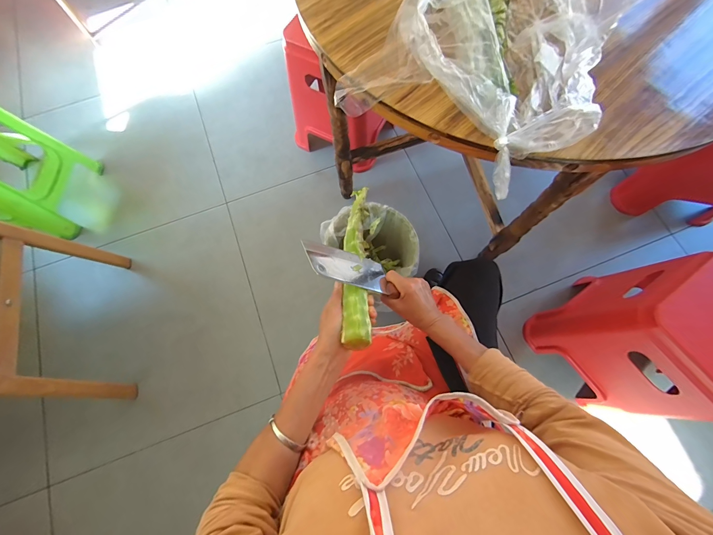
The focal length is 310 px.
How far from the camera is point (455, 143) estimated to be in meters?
0.534

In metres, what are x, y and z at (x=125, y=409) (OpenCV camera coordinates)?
(-0.822, 0.506, 1.094)

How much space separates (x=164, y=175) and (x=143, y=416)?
1003mm

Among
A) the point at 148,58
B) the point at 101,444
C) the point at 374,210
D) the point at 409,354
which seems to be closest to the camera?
the point at 409,354

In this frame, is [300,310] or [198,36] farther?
[198,36]

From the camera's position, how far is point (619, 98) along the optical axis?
53.2 centimetres

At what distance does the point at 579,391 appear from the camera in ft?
3.337

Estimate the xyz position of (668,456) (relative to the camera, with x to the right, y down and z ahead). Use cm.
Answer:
(101.3, 61.4, 100.1)

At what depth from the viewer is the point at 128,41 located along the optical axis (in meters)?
1.581

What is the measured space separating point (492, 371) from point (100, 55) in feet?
7.227

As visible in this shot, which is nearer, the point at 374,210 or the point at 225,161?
the point at 374,210

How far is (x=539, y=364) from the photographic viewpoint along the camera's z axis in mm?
1082

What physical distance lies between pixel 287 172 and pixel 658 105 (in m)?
1.146

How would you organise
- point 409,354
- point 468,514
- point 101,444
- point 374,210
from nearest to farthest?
point 468,514 → point 409,354 → point 374,210 → point 101,444

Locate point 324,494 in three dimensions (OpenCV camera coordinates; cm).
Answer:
(-2.4, 17.1, 23.1)

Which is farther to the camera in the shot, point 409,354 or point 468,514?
point 409,354

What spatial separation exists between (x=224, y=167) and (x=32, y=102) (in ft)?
3.669

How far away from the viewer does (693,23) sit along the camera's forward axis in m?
0.569

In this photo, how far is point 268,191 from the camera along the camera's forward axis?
4.310 ft

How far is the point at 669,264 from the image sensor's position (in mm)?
797

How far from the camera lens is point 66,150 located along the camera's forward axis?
3.911 ft

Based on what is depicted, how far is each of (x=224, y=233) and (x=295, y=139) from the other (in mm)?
509

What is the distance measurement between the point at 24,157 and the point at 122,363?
1042mm
